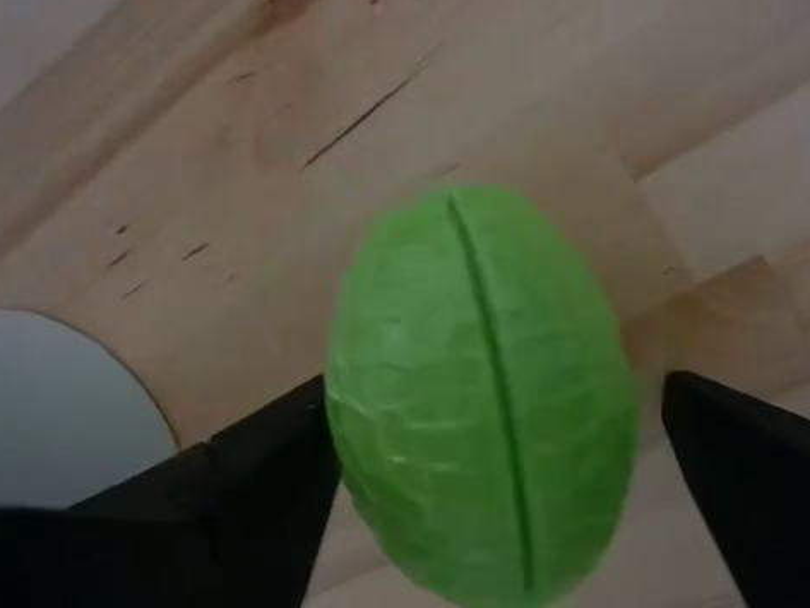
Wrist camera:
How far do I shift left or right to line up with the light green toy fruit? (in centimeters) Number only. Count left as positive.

+0.7

